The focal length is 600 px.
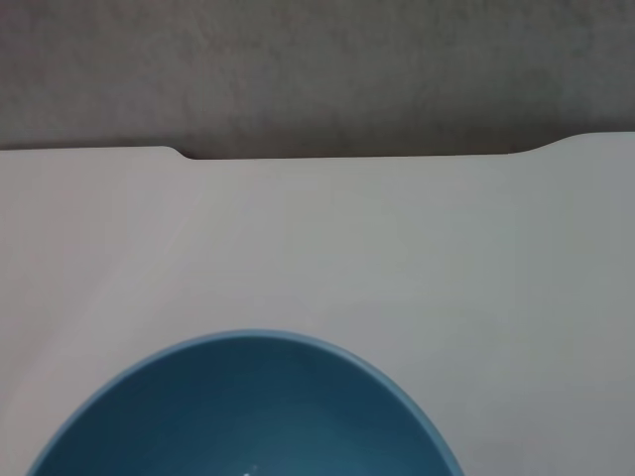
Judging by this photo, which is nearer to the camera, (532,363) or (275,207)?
(532,363)

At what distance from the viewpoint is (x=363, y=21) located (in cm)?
45.8

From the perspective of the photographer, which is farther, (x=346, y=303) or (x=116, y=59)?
(x=116, y=59)

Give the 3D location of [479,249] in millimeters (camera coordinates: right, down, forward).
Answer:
(102, 7, 394)

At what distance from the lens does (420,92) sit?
491mm

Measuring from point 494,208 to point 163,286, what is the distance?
23.8cm

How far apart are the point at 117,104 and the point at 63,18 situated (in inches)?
3.41

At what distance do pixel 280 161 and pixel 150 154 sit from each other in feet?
0.449

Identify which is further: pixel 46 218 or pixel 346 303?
pixel 46 218

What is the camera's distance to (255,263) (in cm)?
41.9

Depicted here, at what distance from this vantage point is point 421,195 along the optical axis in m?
0.438

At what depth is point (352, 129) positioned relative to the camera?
0.529 metres

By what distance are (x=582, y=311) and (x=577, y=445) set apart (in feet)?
0.271

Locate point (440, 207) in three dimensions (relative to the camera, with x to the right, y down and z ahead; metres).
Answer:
(0.082, -0.023, 0.427)

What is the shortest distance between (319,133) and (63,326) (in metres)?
0.265

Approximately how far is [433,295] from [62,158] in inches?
16.03

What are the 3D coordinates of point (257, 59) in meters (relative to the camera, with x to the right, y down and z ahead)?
(-0.056, -0.150, 0.504)

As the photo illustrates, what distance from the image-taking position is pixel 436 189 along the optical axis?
1.445ft

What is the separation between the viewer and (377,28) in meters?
0.459

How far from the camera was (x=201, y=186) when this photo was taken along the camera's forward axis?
0.501 m

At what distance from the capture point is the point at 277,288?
39.7 cm
